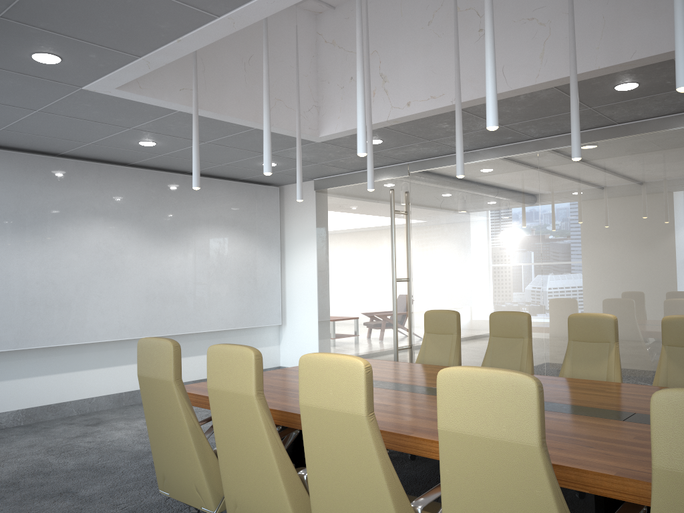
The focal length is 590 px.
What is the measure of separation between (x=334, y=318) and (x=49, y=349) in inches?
169

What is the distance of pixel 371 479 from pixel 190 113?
176 inches

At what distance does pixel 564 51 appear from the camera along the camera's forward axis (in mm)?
5195

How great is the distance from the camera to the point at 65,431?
7.13 meters

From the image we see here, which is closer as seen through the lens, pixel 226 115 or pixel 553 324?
pixel 226 115

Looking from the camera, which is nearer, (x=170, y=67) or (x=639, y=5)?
(x=639, y=5)

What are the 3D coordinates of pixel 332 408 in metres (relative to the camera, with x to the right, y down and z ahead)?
(-0.04, 0.72, 2.80)

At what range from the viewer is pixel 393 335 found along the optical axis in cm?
909

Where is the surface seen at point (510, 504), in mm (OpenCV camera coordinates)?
(647, 952, 2272)

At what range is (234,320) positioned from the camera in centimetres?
984

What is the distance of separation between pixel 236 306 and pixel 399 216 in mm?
3133

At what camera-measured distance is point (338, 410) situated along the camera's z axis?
2.78m

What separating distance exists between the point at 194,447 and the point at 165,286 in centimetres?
549

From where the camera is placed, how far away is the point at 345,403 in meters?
2.75

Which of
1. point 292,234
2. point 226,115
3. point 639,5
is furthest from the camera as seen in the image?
point 292,234

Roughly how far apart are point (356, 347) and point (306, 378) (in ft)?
22.1

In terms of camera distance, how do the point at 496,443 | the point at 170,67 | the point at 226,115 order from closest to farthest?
the point at 496,443
the point at 170,67
the point at 226,115

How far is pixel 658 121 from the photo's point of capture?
663 centimetres

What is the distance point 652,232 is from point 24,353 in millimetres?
7777

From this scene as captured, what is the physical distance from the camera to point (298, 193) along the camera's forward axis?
6450 mm

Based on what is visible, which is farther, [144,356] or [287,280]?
[287,280]

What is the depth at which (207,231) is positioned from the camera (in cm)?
951

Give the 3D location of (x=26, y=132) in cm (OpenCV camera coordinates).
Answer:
(-358, -141, 672)
